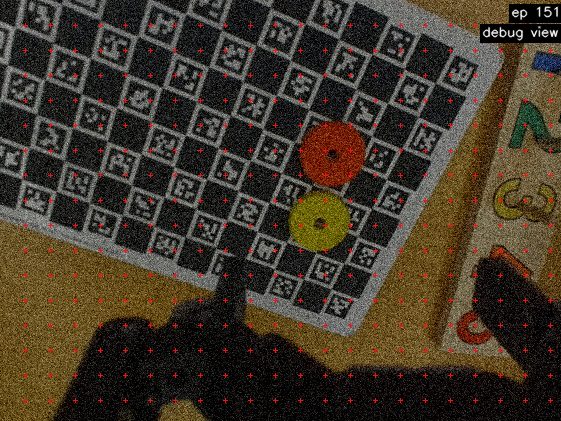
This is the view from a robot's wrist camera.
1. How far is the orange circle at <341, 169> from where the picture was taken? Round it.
25 cm.
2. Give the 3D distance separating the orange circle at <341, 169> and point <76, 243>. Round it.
Around 17 cm.
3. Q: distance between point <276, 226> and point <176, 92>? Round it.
Around 10 cm, point to point.
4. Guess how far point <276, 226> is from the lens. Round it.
27 cm from the camera.
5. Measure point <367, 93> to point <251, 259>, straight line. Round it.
Approximately 12 cm.
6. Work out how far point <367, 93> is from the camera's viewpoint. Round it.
About 24 cm.
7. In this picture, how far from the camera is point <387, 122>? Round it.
Around 25 cm.
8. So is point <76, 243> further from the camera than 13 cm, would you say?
Yes.
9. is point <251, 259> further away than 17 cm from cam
Yes.
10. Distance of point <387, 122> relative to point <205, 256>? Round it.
About 14 cm, straight-line.
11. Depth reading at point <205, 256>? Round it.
The depth is 27 cm.
